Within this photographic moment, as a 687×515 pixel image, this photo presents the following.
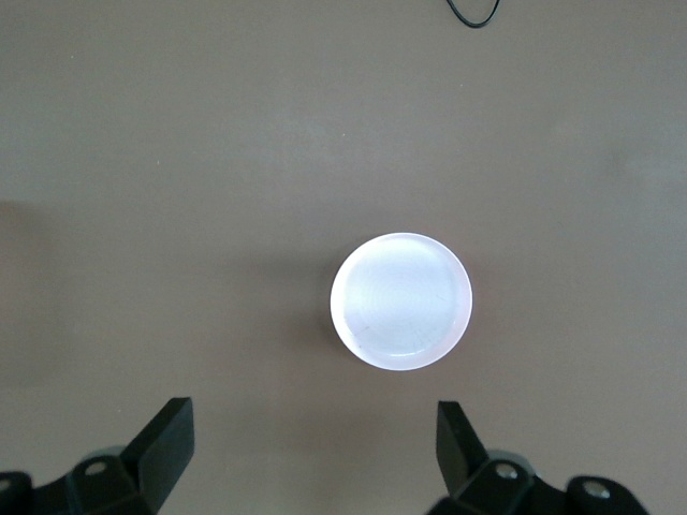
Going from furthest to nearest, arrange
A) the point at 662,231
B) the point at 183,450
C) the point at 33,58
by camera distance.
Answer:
the point at 662,231, the point at 33,58, the point at 183,450

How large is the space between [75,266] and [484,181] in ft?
1.818

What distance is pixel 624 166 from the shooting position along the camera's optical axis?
1.766ft

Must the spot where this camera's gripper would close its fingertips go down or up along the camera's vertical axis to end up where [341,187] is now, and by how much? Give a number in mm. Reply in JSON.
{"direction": "up", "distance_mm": 153}

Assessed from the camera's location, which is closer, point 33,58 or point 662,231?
point 33,58

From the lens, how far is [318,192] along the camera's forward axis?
541mm

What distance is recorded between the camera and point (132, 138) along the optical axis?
1.737ft

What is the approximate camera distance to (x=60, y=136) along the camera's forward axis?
1.733 ft

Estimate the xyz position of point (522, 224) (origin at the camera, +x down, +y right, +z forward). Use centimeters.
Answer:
(-4.6, 23.3, 54.8)

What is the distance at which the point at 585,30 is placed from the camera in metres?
0.515

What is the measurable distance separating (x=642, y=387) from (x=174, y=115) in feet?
2.416

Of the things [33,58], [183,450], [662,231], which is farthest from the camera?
[662,231]

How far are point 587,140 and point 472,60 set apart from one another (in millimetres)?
181

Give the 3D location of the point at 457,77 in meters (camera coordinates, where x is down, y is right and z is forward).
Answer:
(-0.229, 0.141, 0.522)

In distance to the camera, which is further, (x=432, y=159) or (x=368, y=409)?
(x=368, y=409)

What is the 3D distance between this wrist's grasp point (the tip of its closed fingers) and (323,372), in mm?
423

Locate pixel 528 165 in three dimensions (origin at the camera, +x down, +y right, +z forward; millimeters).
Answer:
(-122, 237, 537)

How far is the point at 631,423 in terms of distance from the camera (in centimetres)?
58.8

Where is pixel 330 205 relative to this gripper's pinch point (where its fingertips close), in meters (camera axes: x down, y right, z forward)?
(-0.130, -0.010, 0.379)

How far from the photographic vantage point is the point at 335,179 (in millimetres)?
539

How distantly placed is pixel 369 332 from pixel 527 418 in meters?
0.261

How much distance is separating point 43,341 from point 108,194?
0.227m

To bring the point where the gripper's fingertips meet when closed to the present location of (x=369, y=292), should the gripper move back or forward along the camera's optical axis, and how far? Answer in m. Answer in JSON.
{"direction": "forward", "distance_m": 0.393}

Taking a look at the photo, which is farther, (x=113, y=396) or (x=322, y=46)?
(x=113, y=396)

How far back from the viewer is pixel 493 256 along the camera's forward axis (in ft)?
1.817

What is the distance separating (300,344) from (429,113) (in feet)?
1.149

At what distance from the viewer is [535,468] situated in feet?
1.960
